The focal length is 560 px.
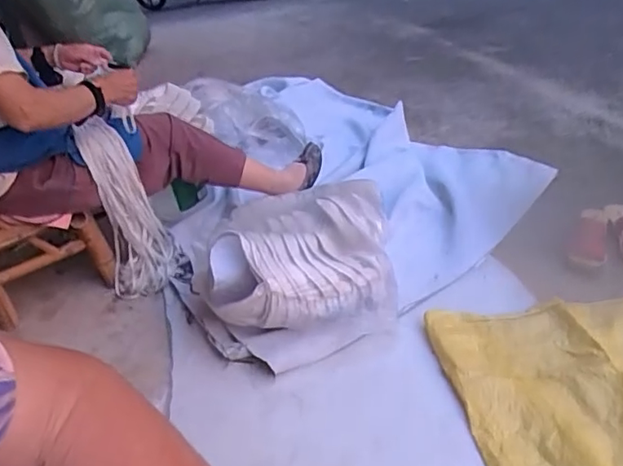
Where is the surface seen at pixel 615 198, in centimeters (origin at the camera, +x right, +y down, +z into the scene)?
(75.1, -8.6, 138.6)

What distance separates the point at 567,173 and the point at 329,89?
41.24 inches

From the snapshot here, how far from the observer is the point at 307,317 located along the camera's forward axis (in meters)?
1.092

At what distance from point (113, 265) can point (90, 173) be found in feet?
0.746

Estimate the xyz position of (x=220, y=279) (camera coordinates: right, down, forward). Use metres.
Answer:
(-0.178, 0.090, 1.095)

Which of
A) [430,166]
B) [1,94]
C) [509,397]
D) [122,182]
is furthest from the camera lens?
[430,166]

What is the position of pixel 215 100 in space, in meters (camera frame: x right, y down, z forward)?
(-0.332, -0.459, 1.940)

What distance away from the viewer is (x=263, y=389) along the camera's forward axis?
1.084m

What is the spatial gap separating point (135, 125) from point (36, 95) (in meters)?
0.266

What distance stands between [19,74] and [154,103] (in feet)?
1.326

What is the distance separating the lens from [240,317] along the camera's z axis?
1107 millimetres

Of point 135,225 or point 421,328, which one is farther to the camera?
point 135,225

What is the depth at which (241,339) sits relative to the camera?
1141 mm

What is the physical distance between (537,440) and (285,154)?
1.168 meters

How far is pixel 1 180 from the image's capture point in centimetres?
118.2

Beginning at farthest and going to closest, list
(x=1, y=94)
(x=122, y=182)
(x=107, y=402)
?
(x=122, y=182), (x=1, y=94), (x=107, y=402)

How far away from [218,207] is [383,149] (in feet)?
1.859

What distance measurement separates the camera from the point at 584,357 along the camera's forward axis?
39.49 inches

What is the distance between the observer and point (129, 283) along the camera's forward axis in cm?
136.3

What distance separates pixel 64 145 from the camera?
4.035ft

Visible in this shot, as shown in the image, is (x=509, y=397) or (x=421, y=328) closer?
(x=509, y=397)

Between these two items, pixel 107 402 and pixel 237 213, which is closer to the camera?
pixel 107 402

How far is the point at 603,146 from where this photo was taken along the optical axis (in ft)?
5.769
